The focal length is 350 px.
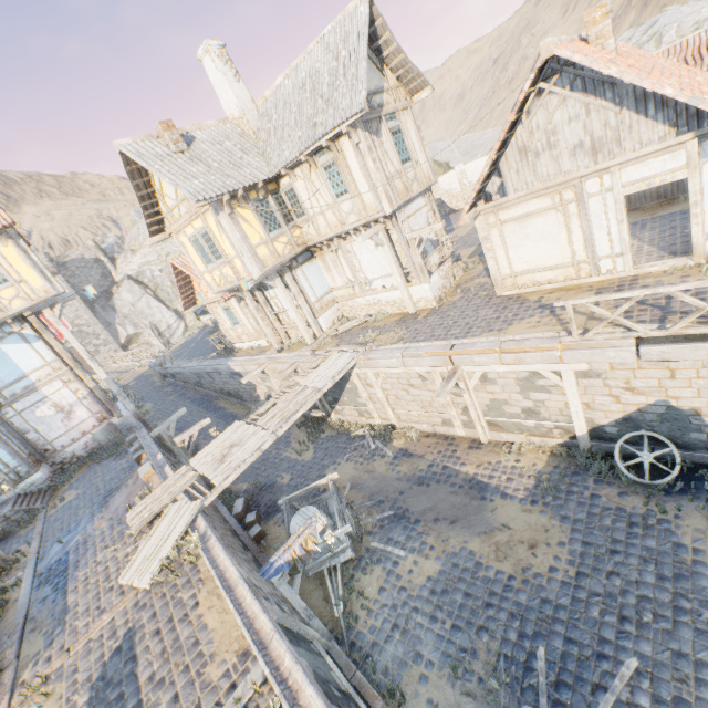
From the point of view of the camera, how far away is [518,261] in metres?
11.3

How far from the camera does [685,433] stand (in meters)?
7.93

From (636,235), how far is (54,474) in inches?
987

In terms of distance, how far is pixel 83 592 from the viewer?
854cm

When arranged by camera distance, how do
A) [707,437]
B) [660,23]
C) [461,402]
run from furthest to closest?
[660,23] > [461,402] > [707,437]

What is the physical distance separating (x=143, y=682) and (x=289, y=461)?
9524 millimetres

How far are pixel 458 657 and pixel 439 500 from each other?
3.75 m

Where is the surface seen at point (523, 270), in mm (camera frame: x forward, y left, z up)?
(11398, -5468, 2689)

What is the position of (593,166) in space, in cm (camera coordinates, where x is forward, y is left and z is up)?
(885, -599, 469)

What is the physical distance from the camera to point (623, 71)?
7.12 meters

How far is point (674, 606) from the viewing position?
6289 mm

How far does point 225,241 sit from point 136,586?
11.0 m

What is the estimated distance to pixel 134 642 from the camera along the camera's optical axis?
21.7 feet

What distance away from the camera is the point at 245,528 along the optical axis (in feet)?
42.5

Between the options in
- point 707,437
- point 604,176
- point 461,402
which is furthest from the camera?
point 461,402

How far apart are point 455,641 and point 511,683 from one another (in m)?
1.18

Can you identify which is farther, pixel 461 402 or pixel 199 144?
pixel 199 144

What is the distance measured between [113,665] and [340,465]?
830 centimetres

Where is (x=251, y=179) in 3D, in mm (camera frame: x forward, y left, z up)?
(13281, 3839, 6537)

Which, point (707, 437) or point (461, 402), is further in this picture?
point (461, 402)

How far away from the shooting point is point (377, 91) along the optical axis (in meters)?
12.3

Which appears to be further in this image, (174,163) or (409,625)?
(174,163)

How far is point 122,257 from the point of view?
164 ft
